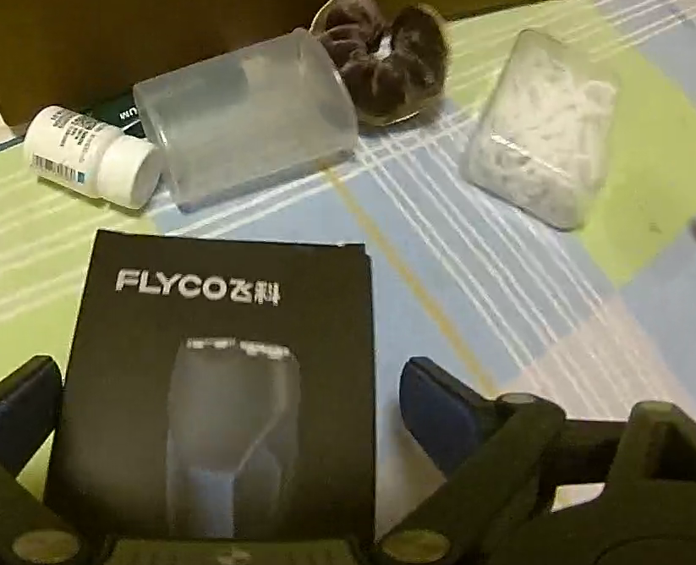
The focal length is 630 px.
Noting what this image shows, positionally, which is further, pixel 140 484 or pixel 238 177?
pixel 238 177

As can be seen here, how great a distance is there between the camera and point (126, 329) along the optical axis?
0.386ft

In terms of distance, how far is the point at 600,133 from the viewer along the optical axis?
25.6 cm

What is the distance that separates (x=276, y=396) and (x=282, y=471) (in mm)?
14

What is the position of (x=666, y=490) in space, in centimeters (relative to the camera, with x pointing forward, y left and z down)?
(7.2, -4.2, 2.7)

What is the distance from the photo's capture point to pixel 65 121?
0.206 m

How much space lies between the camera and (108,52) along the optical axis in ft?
0.710

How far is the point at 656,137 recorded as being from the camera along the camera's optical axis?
0.298 metres

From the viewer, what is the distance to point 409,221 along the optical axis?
0.244m

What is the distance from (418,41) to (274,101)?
6.6cm

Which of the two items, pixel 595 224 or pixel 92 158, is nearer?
pixel 92 158

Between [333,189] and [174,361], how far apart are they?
0.466 feet

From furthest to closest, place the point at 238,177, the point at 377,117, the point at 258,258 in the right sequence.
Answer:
the point at 377,117 → the point at 238,177 → the point at 258,258

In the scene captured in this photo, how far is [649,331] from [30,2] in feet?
0.872

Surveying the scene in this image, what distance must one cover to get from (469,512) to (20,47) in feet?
0.683

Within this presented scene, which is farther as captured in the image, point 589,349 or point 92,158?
point 589,349

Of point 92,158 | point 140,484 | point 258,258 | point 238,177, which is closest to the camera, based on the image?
point 140,484

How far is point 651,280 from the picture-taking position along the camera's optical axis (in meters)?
0.254

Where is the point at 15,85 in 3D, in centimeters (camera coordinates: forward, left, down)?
(20.5, 12.4, -7.4)

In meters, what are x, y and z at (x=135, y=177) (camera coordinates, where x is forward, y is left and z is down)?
(0.206, 0.073, -0.036)

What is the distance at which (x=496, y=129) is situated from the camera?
0.784ft

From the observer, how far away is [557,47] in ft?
0.894

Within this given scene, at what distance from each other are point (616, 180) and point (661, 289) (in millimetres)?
57
